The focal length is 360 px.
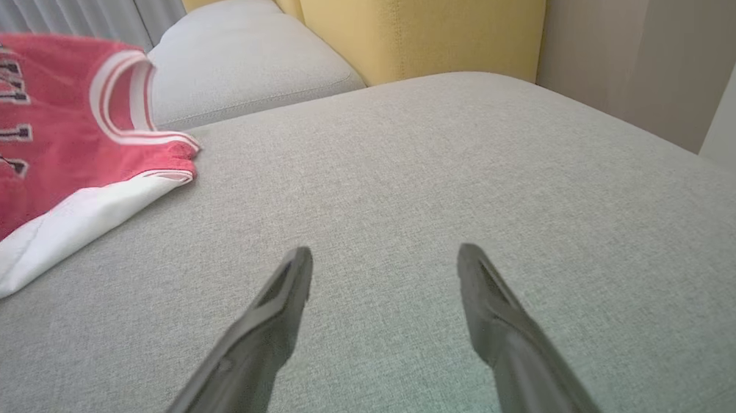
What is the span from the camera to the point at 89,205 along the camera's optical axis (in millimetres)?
269

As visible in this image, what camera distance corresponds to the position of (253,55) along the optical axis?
83.2 cm

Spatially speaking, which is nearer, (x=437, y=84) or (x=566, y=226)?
(x=566, y=226)

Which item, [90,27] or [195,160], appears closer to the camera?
[195,160]

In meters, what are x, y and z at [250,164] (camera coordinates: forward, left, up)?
(0.329, 0.104, 0.037)

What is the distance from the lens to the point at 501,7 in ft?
2.038

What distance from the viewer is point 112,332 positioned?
201 mm

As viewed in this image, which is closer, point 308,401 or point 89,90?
point 308,401

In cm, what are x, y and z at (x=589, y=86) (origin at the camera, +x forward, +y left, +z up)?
(62.8, -38.7, 21.0)

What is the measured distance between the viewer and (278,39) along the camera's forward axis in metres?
0.949

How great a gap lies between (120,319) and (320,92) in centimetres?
56.2

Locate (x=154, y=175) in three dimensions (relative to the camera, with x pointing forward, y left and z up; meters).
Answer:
(0.287, 0.166, 0.024)

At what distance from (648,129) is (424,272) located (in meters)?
0.630

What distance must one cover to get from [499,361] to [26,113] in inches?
16.57

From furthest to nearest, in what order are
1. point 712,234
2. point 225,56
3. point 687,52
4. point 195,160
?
point 225,56, point 687,52, point 195,160, point 712,234

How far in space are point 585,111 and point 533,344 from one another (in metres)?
0.367

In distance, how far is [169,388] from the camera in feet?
0.571

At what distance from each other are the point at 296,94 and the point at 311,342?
577 millimetres

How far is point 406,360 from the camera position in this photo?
0.173 m

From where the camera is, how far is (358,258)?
0.733ft

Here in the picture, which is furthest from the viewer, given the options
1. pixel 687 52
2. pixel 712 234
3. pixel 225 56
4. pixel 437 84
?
pixel 225 56

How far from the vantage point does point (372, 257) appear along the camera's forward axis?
0.223 metres

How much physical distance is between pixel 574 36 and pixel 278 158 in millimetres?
585
